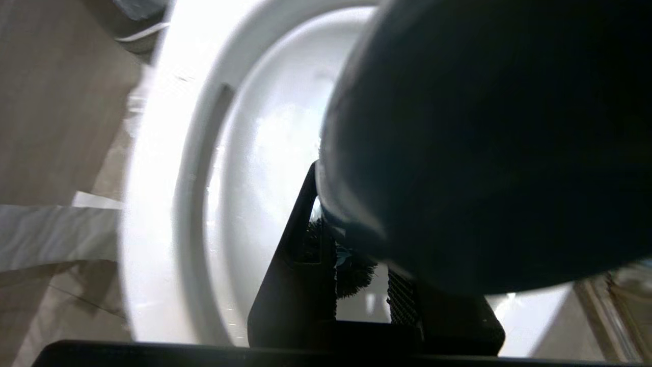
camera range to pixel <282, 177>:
401 mm
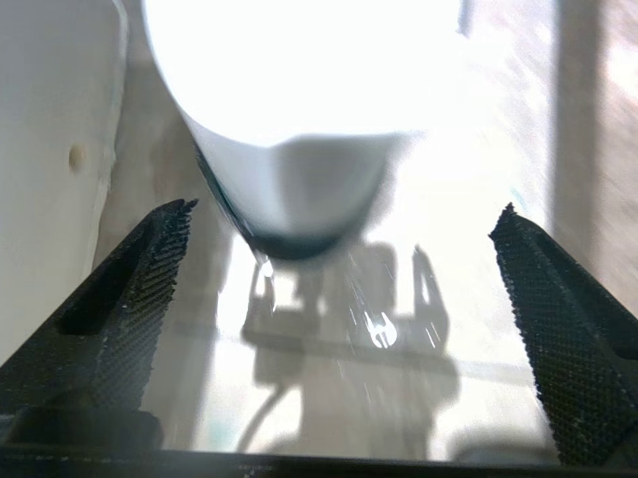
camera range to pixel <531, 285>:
100 mm
